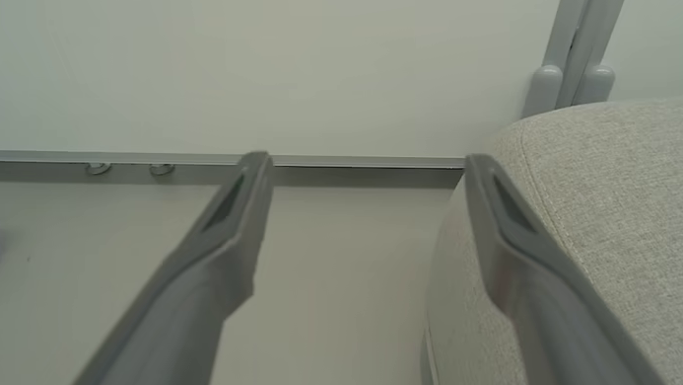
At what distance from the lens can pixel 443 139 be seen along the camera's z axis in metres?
0.711

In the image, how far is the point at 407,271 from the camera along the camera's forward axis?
679 mm

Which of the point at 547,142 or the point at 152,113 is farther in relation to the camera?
the point at 152,113

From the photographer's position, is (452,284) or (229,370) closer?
(452,284)

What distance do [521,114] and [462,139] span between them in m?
0.091

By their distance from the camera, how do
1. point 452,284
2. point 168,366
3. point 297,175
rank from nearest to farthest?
point 168,366 < point 452,284 < point 297,175

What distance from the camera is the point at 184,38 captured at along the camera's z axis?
604 millimetres

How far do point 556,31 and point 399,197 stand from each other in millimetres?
342

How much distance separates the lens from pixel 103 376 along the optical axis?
0.066m

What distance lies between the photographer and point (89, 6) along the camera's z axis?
0.575m

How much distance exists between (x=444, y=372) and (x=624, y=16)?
48.9cm

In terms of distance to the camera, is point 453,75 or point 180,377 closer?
point 180,377

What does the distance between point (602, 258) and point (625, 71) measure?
48.3 centimetres

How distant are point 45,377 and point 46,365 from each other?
1.5cm

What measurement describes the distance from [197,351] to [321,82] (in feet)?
1.952

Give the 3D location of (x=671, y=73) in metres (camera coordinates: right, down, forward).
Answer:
(0.454, -0.161, 0.631)

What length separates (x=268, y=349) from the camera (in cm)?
59.9

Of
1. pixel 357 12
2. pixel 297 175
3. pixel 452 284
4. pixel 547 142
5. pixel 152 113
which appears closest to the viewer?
pixel 547 142

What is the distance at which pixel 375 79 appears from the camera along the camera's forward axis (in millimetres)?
643

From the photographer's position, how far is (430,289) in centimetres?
48.3

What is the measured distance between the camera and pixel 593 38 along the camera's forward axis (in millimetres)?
597

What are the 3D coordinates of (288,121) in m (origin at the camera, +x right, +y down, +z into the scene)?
(-0.077, -0.102, 0.693)

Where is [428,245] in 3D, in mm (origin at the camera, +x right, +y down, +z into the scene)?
(126, 75, 713)
